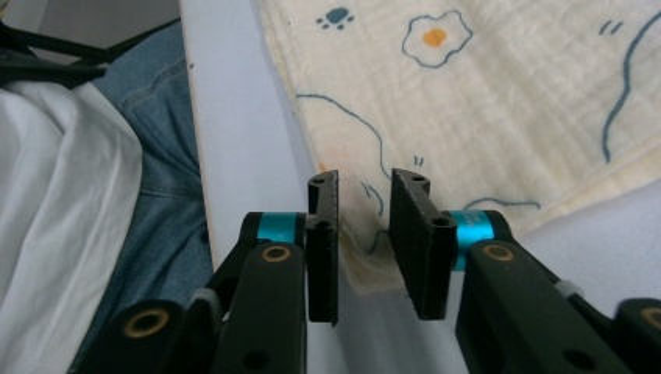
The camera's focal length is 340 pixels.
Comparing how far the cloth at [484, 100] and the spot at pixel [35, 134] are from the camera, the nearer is the cloth at [484, 100].
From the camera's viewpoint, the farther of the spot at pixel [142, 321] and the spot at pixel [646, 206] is the spot at pixel [646, 206].
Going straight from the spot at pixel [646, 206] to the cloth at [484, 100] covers 5.9 centimeters.
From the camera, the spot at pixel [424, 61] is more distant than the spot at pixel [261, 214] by 5.9 centimeters.
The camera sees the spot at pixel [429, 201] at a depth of 8.1 centimeters.
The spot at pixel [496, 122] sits 12.3 centimeters from the camera.
